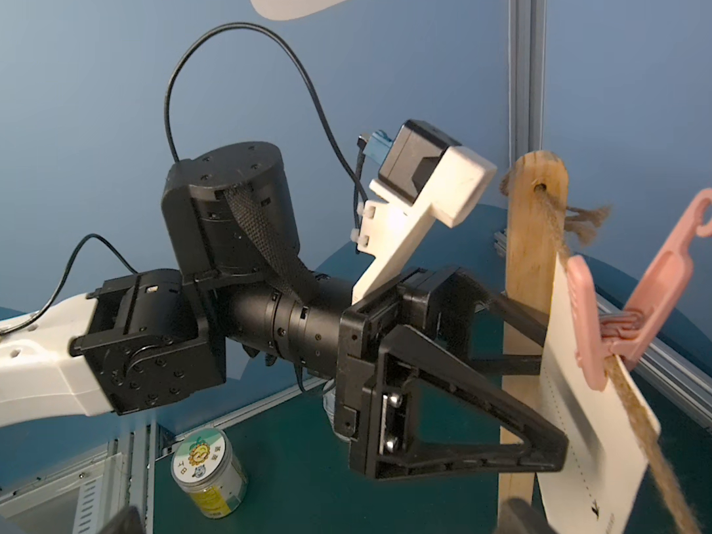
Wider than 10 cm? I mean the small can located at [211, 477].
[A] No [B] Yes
[A]
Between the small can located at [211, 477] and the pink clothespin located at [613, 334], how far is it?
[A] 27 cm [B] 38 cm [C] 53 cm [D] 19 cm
[C]
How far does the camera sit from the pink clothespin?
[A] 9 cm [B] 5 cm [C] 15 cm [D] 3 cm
[C]
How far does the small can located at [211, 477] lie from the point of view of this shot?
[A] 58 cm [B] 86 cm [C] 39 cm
[A]
